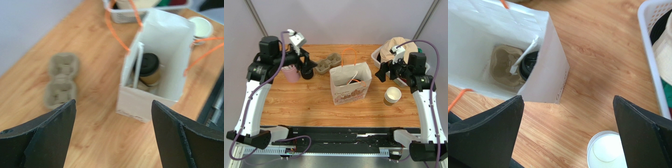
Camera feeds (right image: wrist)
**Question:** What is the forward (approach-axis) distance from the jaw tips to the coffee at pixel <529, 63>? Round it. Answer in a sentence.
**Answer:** The forward distance from the fingertips along the approach axis to the coffee at pixel <529, 63> is 6 inches.

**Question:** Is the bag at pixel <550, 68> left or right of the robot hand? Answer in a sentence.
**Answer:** Horizontally, the bag at pixel <550, 68> is offset from the gripper to the left.

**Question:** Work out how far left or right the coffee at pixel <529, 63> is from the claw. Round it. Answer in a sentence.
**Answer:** The sideways correction needed to align the end effector with the coffee at pixel <529, 63> is 3 inches to the left.

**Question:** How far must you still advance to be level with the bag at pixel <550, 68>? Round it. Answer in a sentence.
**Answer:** The approach depth from the fingertips to the bag at pixel <550, 68> is about 4 inches.

